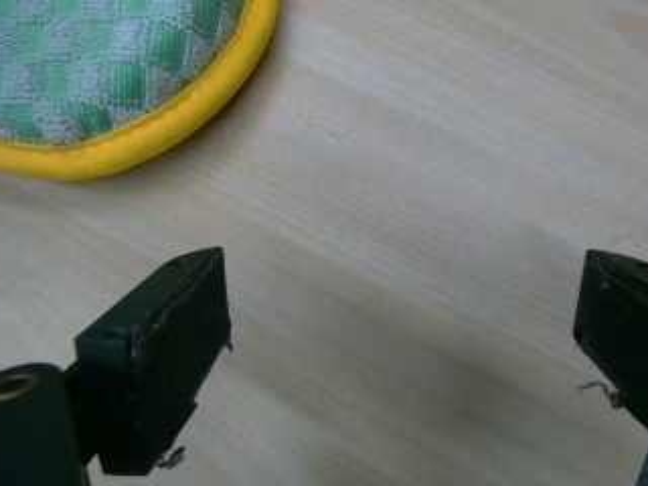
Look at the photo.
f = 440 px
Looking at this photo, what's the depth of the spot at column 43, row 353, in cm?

That's 13.8 cm.

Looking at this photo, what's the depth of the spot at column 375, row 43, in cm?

That's 15.0 cm.

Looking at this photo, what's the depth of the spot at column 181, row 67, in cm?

That's 12.7 cm.

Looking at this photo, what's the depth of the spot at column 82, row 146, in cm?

That's 12.9 cm.

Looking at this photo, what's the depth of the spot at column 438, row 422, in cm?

That's 12.1 cm.

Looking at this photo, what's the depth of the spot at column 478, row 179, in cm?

That's 13.5 cm.

